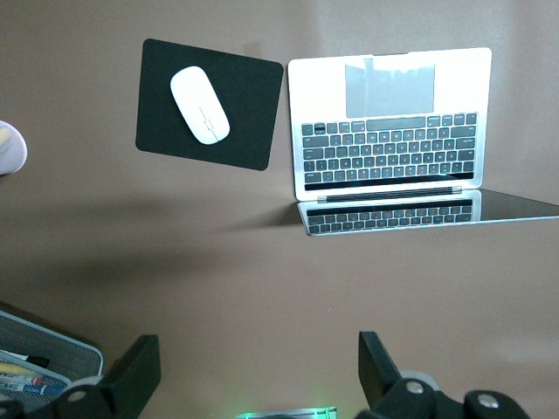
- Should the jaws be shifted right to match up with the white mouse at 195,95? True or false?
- False
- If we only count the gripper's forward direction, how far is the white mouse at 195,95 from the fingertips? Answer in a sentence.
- In the pointing direction, the distance still to close between the jaws and the white mouse at 195,95 is 0.337 metres.
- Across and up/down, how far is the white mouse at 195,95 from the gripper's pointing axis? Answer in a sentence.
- The in-plane displacement from the gripper axis to the white mouse at 195,95 amounts to 0.115 metres left and 0.202 metres up.
